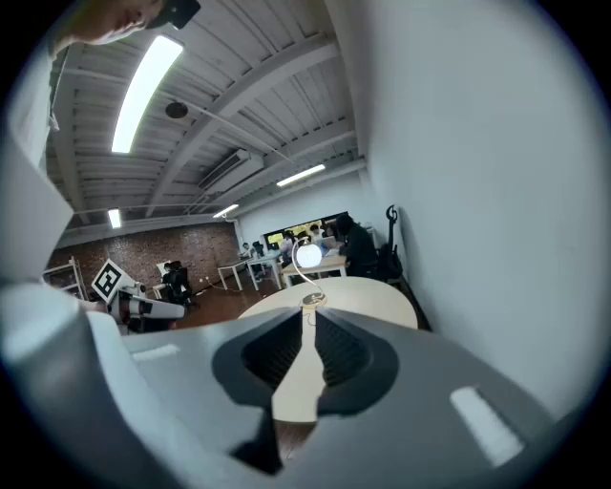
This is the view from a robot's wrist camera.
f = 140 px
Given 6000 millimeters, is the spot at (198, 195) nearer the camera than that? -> yes
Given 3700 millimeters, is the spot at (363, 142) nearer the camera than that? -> yes
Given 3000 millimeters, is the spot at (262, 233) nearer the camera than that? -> no
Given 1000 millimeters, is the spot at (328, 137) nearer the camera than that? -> no
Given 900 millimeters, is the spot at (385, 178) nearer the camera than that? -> no
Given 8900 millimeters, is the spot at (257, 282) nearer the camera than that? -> yes
